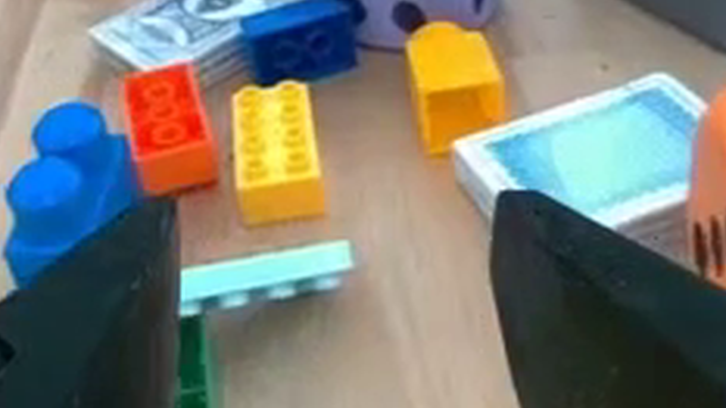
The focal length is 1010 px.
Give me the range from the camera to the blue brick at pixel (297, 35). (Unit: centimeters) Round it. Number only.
45

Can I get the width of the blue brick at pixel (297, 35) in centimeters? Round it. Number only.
5

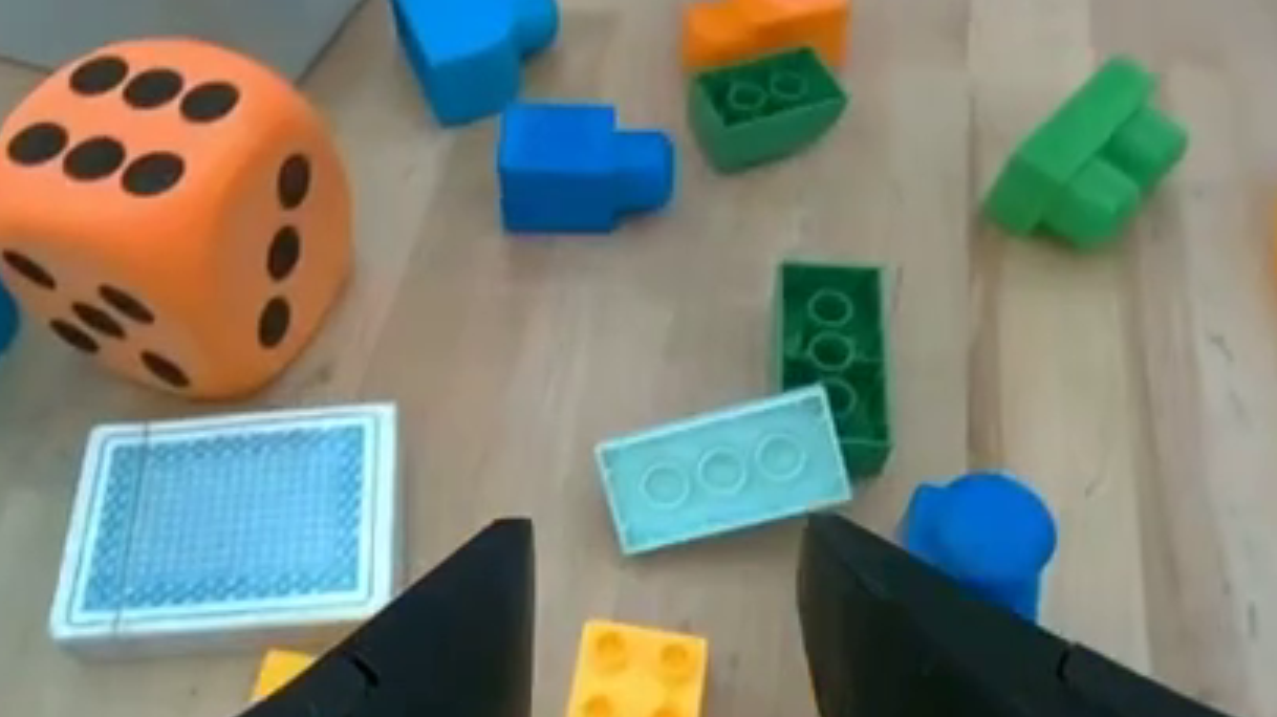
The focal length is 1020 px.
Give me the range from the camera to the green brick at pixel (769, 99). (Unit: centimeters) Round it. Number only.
36

